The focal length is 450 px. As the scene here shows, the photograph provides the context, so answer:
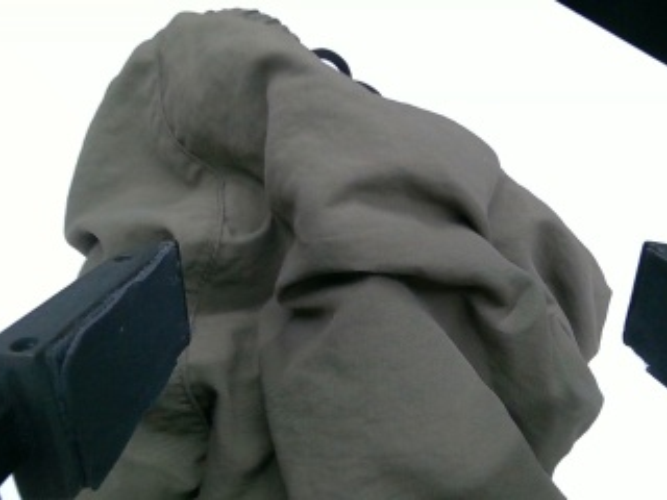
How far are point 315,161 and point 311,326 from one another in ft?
0.102

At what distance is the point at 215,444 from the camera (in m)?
0.098

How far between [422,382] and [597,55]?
1.445 ft

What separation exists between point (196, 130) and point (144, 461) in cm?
8.7

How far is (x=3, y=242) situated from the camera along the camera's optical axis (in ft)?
0.682

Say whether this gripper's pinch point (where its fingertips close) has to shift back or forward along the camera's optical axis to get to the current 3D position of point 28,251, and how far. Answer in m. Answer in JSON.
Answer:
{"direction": "forward", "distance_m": 0.096}

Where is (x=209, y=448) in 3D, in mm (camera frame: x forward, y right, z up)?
(97, -26, -42)

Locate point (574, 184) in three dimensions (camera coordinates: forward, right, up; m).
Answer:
(0.275, 0.154, 0.042)

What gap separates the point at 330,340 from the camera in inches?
3.19

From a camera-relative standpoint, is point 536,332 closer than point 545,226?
Yes

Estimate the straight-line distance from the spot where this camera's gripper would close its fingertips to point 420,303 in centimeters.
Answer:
2.8

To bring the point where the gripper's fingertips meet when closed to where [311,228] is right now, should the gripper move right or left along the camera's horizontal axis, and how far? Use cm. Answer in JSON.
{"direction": "left", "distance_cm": 2.4}

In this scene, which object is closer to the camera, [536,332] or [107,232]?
[536,332]

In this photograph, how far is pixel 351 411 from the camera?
8.5cm

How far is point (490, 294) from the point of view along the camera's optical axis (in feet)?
0.283

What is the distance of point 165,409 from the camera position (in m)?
0.097

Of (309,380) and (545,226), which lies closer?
(309,380)

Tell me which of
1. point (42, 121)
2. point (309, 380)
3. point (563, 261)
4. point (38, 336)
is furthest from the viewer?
point (42, 121)

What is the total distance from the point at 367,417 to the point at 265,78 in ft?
0.261

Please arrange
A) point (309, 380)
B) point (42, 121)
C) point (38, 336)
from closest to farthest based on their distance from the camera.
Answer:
point (38, 336)
point (309, 380)
point (42, 121)

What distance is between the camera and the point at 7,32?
30.6cm

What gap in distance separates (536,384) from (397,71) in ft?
0.964

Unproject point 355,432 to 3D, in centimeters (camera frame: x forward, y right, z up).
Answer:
(8.4, 0.4, -3.4)

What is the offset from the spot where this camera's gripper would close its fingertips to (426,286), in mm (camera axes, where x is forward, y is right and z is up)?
(-25, -2, -5)

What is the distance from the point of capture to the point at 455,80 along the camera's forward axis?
336 millimetres

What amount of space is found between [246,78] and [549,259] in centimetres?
8.9

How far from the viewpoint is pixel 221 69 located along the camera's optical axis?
0.397 ft
